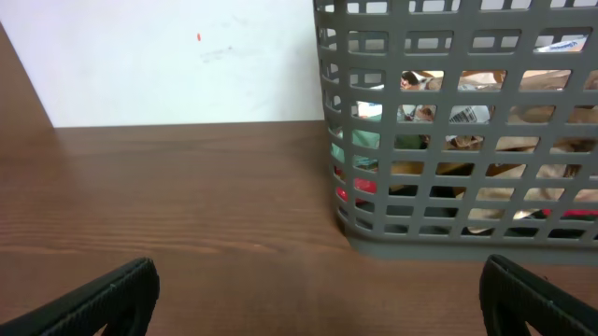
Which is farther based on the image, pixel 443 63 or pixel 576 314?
pixel 443 63

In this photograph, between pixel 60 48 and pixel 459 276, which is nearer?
pixel 459 276

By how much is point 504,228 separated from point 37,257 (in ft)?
1.54

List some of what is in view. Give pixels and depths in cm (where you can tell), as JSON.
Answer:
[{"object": "white wall", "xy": [168, 64], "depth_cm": 57.0}, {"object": "basket", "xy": [448, 140]}]

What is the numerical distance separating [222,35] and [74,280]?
17.07 inches

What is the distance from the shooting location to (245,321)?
0.26m

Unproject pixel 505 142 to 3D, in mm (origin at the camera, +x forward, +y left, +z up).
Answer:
(225, -153, 19)

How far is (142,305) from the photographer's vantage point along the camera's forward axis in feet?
0.29

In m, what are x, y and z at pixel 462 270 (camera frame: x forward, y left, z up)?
(0.293, -0.157, -0.099)

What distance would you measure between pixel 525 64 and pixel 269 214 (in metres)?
0.29

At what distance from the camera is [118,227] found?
364 mm

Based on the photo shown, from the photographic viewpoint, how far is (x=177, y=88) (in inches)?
23.41

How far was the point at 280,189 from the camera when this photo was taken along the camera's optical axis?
0.42 metres

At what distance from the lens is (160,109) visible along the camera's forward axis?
24.41 inches

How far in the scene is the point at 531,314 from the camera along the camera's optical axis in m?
0.07

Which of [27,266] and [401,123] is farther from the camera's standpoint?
[27,266]

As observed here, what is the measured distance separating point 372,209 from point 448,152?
8.9 cm

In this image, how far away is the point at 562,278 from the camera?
0.28 m
